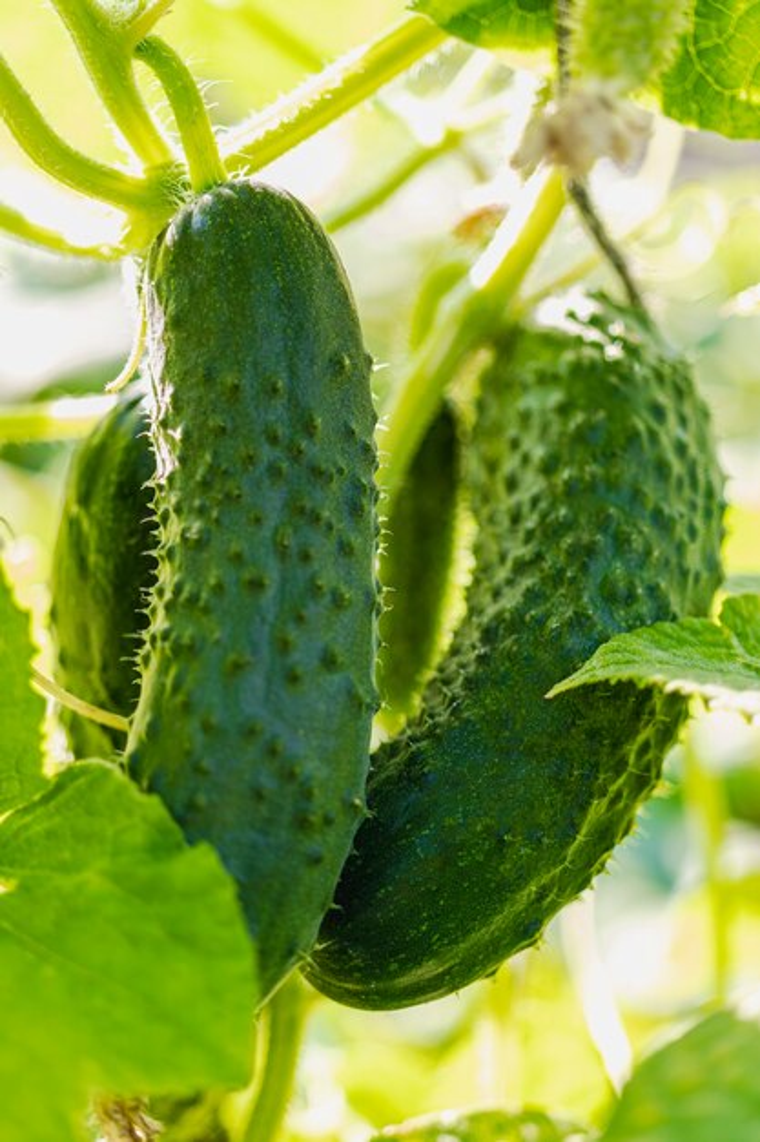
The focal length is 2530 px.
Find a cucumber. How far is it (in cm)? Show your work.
Pixel: (257, 553)
Endpoints: (246, 181), (268, 991)
Apparent size = sqrt((268 - 246)**2 + (991 - 181)**2) = 810 px
Actual size ~ 11.2 cm
Distance from the camera = focal length * actual size / apparent size = 2530 * 11.2 / 810 = 35.0 cm
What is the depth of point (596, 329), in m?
0.43
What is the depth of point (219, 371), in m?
0.36
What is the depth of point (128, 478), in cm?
41.3
